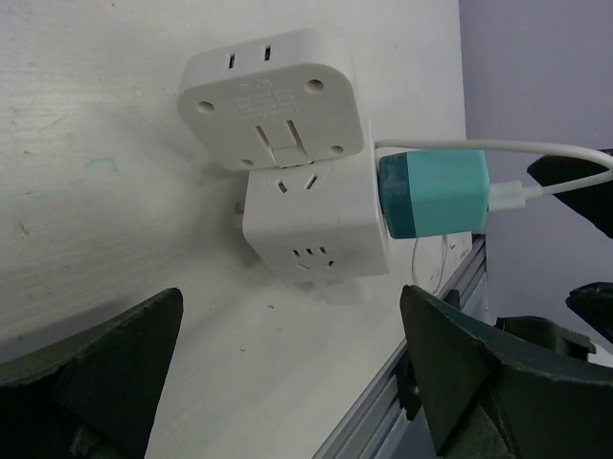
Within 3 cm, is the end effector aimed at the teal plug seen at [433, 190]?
no
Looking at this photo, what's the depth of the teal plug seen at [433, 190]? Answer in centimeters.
around 16 cm
